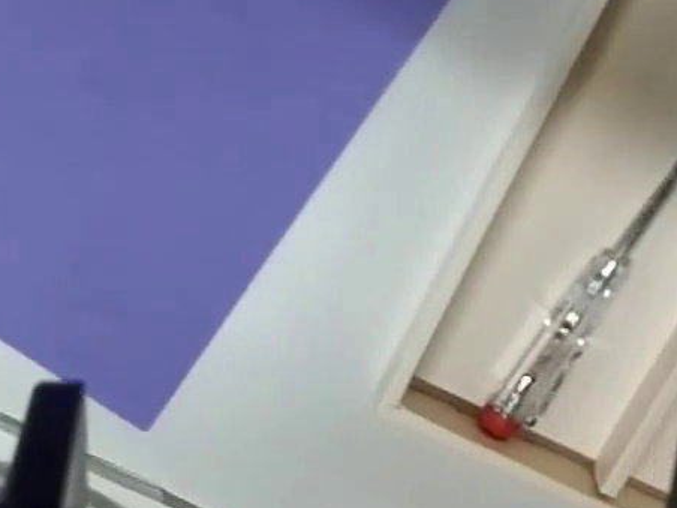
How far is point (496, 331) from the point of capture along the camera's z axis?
16.79 inches

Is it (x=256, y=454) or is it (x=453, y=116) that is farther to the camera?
(x=256, y=454)

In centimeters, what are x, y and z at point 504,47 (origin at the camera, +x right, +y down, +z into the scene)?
(5.7, -7.2, 40.3)

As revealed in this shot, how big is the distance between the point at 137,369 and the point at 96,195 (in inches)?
2.83

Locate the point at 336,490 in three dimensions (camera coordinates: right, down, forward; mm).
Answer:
(-1, 96, 444)

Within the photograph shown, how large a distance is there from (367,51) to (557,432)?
16.2 cm

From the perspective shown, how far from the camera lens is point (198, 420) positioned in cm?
43.8

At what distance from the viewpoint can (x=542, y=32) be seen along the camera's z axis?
1.319 ft

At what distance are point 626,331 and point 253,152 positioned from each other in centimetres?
15.3

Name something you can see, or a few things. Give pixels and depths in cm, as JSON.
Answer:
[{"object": "flat lavender-purple rectangular mat", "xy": [101, 45], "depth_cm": 40.4}, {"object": "slim screwdriver-shaped stick", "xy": [593, 291], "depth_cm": 42.2}]

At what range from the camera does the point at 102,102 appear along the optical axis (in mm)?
409

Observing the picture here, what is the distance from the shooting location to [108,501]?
43.9 centimetres

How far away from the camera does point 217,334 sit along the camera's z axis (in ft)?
1.41

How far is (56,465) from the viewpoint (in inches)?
4.96

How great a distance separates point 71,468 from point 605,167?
1.031 feet

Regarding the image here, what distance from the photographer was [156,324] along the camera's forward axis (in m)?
0.43

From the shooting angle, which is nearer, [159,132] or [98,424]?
[159,132]
